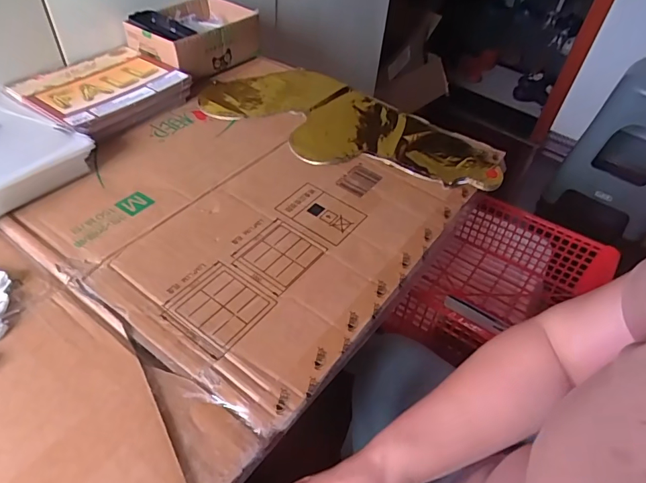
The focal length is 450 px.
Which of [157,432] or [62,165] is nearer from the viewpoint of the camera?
[157,432]

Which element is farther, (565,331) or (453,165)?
(453,165)

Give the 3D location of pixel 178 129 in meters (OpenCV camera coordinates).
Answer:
(-0.208, -0.161, 0.646)

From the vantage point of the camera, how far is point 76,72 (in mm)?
693

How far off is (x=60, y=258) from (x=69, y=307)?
0.07 metres

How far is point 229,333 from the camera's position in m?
0.41

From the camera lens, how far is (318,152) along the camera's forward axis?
62.2 centimetres

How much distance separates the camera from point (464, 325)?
778 mm

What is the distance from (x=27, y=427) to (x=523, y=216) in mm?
985

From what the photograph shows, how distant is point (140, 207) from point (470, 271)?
785 millimetres

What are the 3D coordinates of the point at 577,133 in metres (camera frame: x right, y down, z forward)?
(1.383, -0.586, 2.473)

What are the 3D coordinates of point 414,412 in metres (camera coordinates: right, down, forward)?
(0.077, 0.143, 0.376)

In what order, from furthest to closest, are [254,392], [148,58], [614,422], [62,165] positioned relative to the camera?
[148,58], [62,165], [254,392], [614,422]

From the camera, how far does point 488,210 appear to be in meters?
1.06

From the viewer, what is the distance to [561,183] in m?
1.99

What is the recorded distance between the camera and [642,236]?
1.88 metres

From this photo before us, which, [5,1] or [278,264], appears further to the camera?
[5,1]

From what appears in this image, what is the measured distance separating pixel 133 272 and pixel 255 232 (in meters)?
0.13

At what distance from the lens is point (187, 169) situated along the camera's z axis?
0.58 meters

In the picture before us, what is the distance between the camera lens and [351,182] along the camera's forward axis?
1.922 feet

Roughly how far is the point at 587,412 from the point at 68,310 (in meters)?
0.42

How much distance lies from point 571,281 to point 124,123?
96.3 centimetres

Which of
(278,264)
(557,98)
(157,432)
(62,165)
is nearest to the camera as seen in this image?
(157,432)
